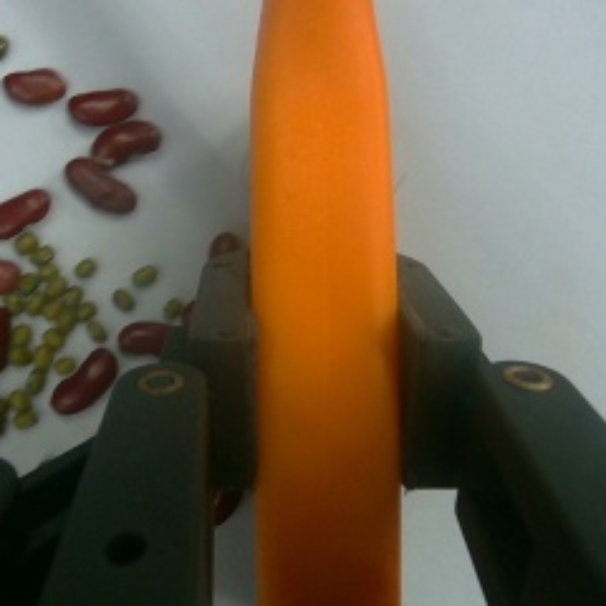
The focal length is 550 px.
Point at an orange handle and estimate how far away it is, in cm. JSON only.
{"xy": [324, 246], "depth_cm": 6.9}
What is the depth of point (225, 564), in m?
0.132
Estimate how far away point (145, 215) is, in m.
0.135
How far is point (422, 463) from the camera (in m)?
0.075
